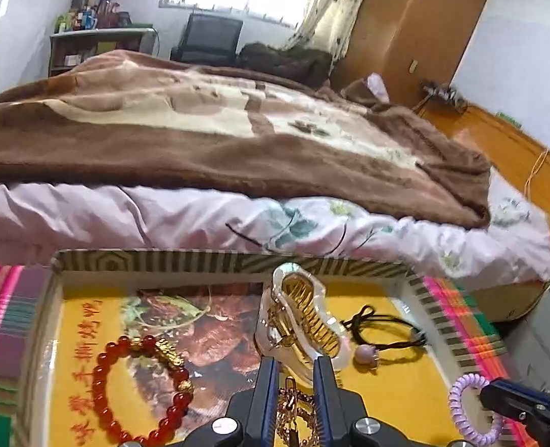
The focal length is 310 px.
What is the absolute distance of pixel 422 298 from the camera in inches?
10.82

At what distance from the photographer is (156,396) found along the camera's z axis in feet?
0.516

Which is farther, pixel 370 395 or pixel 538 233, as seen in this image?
pixel 538 233

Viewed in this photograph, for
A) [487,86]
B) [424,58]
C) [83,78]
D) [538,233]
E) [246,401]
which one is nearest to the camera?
[246,401]

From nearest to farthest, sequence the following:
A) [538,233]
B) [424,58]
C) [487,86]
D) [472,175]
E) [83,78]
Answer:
[83,78], [538,233], [472,175], [487,86], [424,58]

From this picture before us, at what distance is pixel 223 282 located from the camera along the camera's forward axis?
250 millimetres

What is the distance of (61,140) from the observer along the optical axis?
1.539 feet

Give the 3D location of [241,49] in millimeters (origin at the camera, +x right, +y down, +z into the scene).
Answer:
(-263, -1318, 2067)

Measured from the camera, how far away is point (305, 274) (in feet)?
0.751

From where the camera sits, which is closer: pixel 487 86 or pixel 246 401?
pixel 246 401

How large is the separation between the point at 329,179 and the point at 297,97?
1001 millimetres

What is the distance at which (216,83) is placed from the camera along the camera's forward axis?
4.066 feet

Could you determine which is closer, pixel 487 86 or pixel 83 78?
pixel 83 78

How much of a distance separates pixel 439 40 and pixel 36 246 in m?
2.327

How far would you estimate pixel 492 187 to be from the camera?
104.6 centimetres

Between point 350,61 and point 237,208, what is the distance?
2227 mm

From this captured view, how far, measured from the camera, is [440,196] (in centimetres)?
83.6

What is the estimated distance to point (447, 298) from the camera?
1.086ft

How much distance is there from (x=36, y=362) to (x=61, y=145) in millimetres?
457

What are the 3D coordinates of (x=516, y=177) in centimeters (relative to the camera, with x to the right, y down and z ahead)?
(117.9, -29.7, 120.1)

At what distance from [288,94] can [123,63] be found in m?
0.836

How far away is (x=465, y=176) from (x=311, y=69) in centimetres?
157.4

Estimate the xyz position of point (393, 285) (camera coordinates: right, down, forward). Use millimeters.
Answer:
(124, 62, 305)
